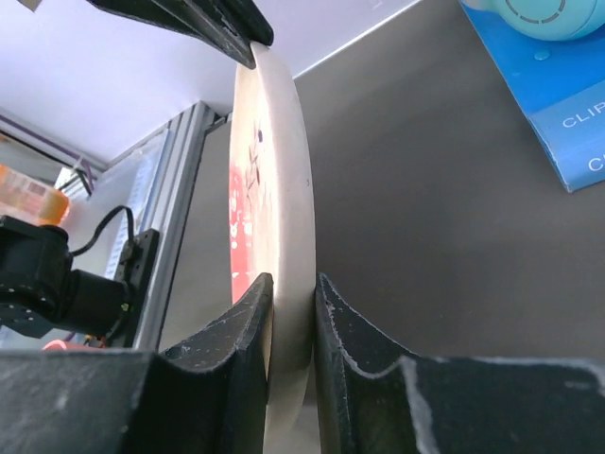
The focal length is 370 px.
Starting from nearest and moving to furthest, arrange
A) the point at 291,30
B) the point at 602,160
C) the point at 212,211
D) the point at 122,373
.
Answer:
1. the point at 122,373
2. the point at 602,160
3. the point at 212,211
4. the point at 291,30

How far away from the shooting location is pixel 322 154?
1.035 feet

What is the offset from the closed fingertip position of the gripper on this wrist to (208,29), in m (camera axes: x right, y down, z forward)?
(-0.035, -0.103, 0.003)

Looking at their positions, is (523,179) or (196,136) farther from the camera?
(196,136)

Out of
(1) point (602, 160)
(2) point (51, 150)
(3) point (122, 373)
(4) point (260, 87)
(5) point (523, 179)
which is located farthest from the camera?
(2) point (51, 150)

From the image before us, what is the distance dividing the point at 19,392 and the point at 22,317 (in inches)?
14.98

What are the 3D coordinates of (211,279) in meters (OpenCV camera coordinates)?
(-0.085, 0.046, 0.346)

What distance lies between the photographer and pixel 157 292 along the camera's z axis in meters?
0.41

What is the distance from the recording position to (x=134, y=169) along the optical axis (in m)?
0.59

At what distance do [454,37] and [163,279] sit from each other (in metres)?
0.37

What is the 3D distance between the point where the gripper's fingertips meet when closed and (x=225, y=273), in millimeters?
199

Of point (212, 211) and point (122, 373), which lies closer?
point (122, 373)

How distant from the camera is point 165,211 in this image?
47.1 cm

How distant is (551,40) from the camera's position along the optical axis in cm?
19.6

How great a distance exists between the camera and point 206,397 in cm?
4.8

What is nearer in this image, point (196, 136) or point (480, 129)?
point (480, 129)

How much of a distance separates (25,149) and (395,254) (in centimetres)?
67.1

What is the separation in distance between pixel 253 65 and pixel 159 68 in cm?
41.2

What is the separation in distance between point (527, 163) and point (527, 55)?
68 millimetres

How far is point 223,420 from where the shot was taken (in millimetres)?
57

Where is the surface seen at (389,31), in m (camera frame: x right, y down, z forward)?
(0.078, -0.176, 0.326)

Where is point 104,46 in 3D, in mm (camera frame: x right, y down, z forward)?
(-258, -239, 478)

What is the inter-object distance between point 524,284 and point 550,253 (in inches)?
0.76

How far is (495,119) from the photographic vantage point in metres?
0.22

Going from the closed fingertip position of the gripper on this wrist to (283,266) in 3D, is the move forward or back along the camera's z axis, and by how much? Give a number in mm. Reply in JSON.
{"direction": "back", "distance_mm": 30}

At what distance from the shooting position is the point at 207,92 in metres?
0.53

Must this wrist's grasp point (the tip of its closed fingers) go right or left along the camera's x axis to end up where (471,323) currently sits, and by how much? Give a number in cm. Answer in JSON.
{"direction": "right", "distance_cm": 8.9}
